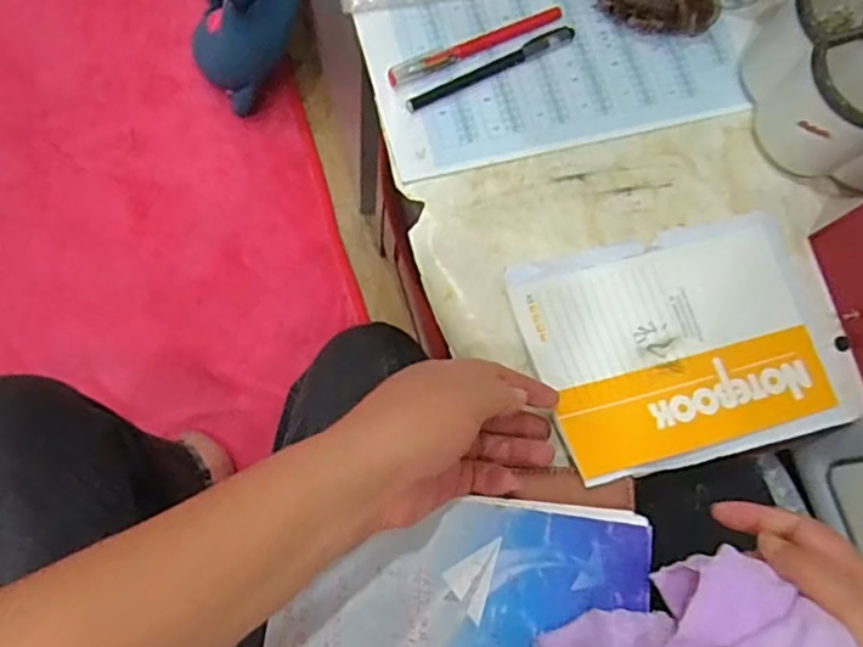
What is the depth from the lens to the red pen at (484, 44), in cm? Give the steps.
Edges: (387, 79), (562, 11)
Real size across the line of sight ≈ 13.8 cm
Size in the image = √((562 - 387)² + (79 - 11)²) = 188 px
Focal length ≈ 690 px
Depth = focal length × real size / size in the image = 690 × 13.8 / 188 = 50.6 cm
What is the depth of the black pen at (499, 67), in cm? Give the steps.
Edges: (407, 106), (574, 29)
Real size across the line of sight ≈ 13.5 cm
Size in the image = √((574 - 407)² + (106 - 29)²) = 184 px
Depth = focal length × real size / size in the image = 690 × 13.5 / 184 = 50.6 cm
